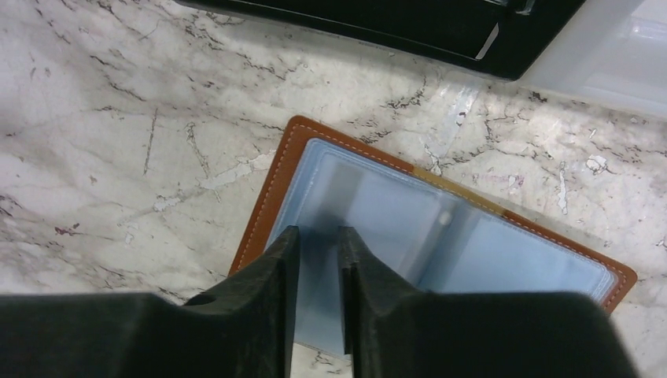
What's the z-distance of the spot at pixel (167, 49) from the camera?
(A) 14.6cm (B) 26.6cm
(A) 14.6cm

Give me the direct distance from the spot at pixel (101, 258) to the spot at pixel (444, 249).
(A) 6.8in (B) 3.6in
(A) 6.8in

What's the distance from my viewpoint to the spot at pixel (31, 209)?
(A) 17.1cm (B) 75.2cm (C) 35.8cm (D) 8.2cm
(A) 17.1cm

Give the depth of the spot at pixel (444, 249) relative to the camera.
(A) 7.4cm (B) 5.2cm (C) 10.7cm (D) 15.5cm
(D) 15.5cm

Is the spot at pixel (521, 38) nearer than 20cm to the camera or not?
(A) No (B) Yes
(B) Yes

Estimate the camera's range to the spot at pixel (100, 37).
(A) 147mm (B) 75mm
(A) 147mm

